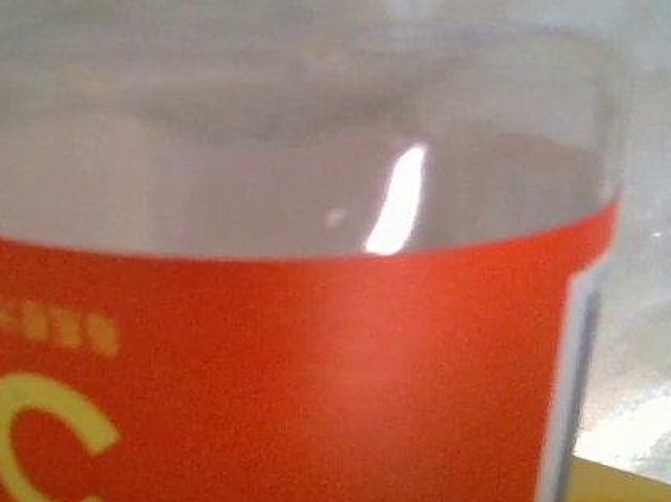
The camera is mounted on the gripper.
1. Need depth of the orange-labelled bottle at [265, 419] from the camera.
4.4 cm
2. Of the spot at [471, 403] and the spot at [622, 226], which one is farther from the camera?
The spot at [622, 226]
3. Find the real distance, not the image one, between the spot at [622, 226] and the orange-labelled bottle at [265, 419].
7.1 cm
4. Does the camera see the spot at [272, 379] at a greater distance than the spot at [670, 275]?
No
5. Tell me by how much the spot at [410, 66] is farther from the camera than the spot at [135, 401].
4.5 cm
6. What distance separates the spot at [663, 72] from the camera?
9.2 cm
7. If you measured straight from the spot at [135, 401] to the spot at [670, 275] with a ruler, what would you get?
8.4 cm
